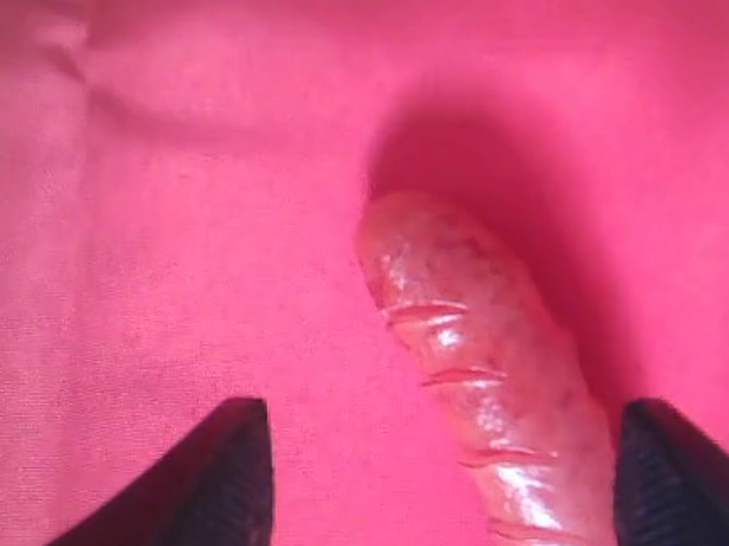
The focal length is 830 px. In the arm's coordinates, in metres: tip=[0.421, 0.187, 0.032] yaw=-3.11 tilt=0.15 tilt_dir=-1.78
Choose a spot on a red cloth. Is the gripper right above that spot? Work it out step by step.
Red cloth: at (173, 57)
Spot straight below the gripper: (444, 397)
Gap right in the picture: about -0.049 m
Gap up in the picture: about 0.055 m
Picture right, in the arm's axes = (cos(yaw), sin(yaw)) = (cos(-3.11), sin(-3.11)) = (-1.000, -0.032)
Picture up, in the arm's axes = (-sin(yaw), cos(yaw)) = (0.032, -1.000)
Move = gap right * picture right + gap up * picture up = -0.049 * (-1.000, -0.032) + 0.055 * (0.032, -1.000) = (0.051, -0.053) m
Goal = tip + move = (0.421, 0.187) + (0.051, -0.053) = (0.472, 0.134) m
Length of the move = sqrt(0.051^2 + (-0.053)^2) = 0.074 m
Lined up (within 0.02 m)? 0.074 >= 0.02, so no
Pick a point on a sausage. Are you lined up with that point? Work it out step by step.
Sausage: at (454, 294)
Spot straight below the gripper: (444, 397)
Gap right in the picture: about 0.002 m
Gap up in the picture: about 0.018 m
Picture right, in the arm's axes = (cos(yaw), sin(yaw)) = (cos(-3.11), sin(-3.11)) = (-1.000, -0.032)
Picture up, in the arm's axes = (-sin(yaw), cos(yaw)) = (0.032, -1.000)
Move = gap right * picture right + gap up * picture up = 0.002 * (-1.000, -0.032) + 0.018 * (0.032, -1.000) = (-0.001, -0.018) m
Goal = tip + move = (0.421, 0.187) + (-0.001, -0.018) = (0.420, 0.169) m
Length of the move = sqrt((-0.001)^2 + (-0.018)^2) = 0.018 m
Lined up (within 0.02 m)? 0.018 < 0.02, so yes
